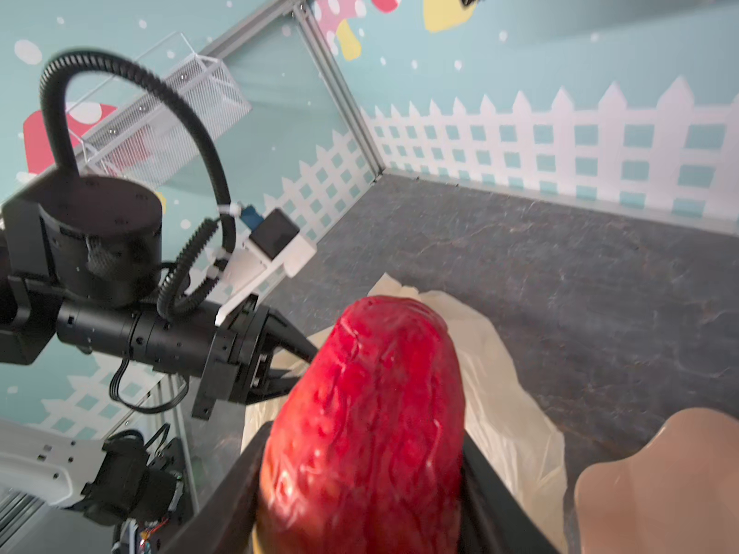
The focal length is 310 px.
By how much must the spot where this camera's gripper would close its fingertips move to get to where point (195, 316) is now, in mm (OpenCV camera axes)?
(-135, -20, 143)

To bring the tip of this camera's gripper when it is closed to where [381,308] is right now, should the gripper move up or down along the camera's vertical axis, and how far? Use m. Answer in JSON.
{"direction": "up", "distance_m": 0.040}

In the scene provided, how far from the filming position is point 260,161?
71.7 cm

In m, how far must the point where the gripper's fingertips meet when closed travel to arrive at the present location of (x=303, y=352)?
0.179

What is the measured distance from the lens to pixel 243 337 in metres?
0.223

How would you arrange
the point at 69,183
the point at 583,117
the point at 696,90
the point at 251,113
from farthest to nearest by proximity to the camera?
1. the point at 251,113
2. the point at 583,117
3. the point at 696,90
4. the point at 69,183

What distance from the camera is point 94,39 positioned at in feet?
1.623

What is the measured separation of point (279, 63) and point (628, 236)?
2.355 feet

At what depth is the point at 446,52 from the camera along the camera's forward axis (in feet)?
1.678

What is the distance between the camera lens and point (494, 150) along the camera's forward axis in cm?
58.2

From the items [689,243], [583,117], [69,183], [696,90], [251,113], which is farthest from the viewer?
[251,113]

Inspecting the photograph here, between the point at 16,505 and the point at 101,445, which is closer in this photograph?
the point at 101,445

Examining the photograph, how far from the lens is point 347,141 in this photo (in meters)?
0.830

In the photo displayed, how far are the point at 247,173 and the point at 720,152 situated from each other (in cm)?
77.4

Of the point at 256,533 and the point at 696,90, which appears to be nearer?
the point at 256,533

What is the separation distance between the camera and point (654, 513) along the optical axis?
25.3 cm

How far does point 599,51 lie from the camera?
1.221ft

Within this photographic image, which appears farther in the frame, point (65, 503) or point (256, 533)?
point (65, 503)

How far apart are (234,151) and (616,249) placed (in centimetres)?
71.8

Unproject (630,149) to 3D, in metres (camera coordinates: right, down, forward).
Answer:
(0.351, -0.160, 0.422)

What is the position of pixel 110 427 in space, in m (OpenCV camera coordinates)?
(-0.602, 0.325, 0.711)

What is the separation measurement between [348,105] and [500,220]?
48.4cm

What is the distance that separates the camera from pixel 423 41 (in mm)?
526

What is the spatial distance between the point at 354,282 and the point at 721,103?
0.533 metres

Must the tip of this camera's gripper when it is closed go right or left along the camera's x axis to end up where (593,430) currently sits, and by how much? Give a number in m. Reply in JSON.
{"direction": "right", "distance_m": 0.227}

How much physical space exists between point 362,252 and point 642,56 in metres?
0.495

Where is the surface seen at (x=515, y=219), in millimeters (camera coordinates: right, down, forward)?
(248, -92, 533)
